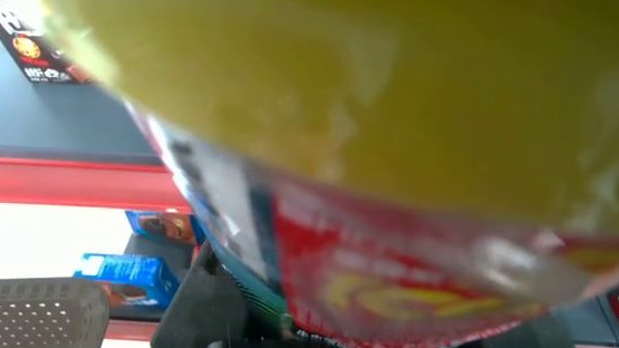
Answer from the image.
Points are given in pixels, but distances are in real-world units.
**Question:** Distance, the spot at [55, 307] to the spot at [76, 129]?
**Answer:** 13.8 cm

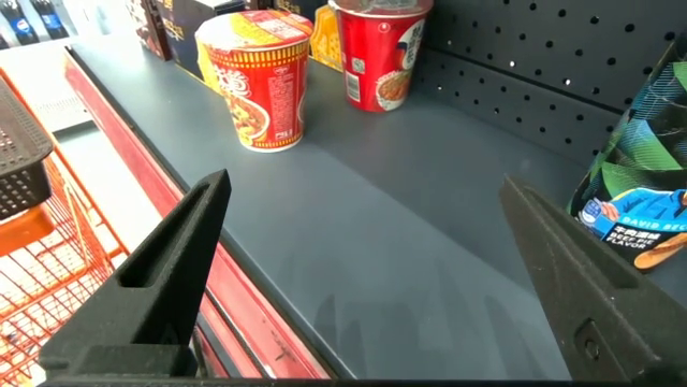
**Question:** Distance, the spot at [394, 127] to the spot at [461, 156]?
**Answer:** 8.0 cm

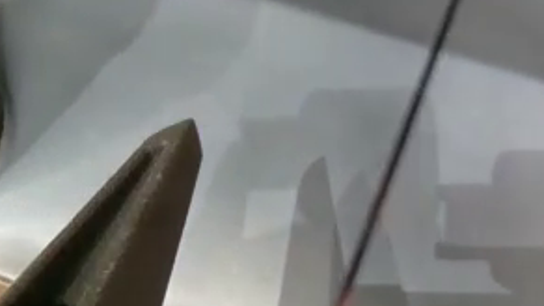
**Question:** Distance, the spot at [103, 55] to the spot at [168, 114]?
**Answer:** 3.9 cm

